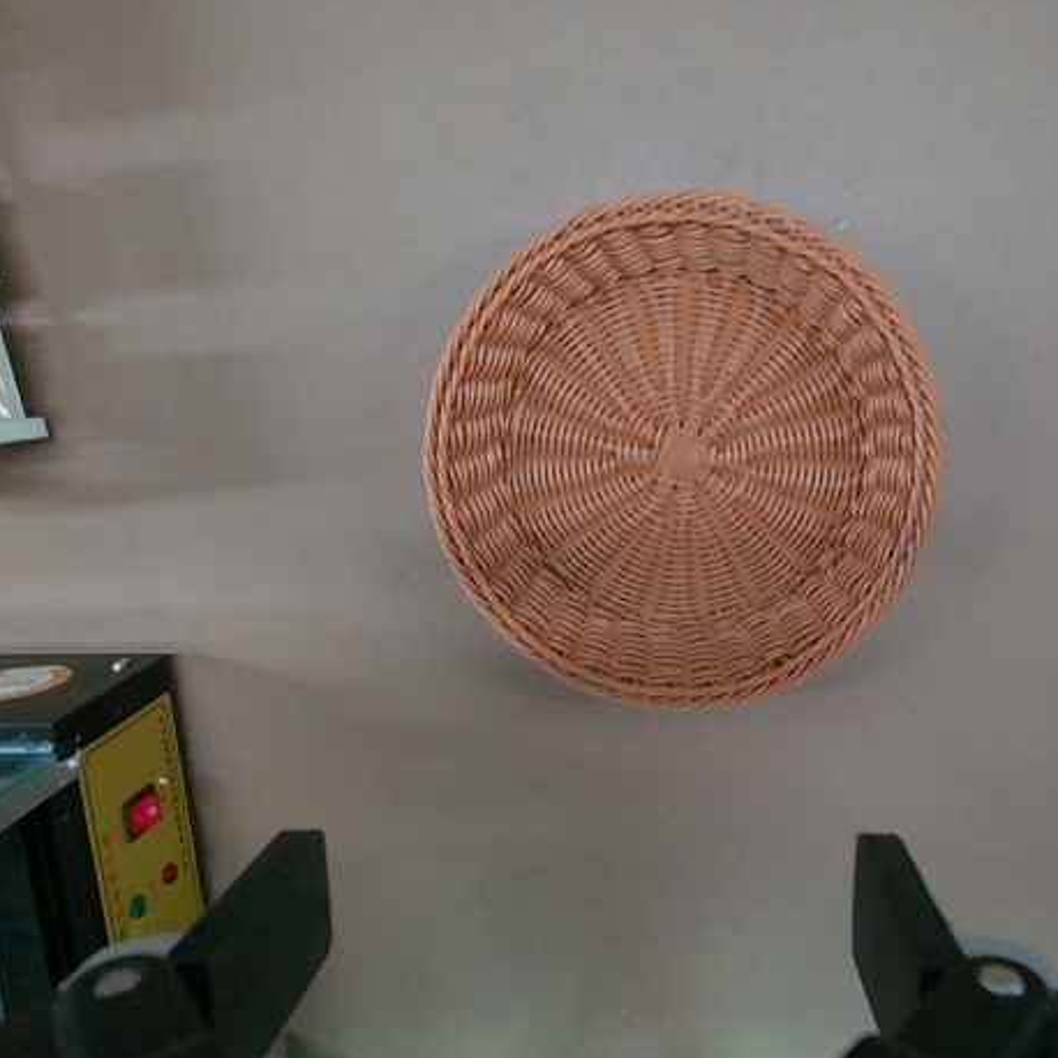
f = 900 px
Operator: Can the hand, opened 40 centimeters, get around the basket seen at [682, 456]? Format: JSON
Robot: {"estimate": true}
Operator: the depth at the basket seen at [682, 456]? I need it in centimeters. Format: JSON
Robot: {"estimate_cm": 54.5}
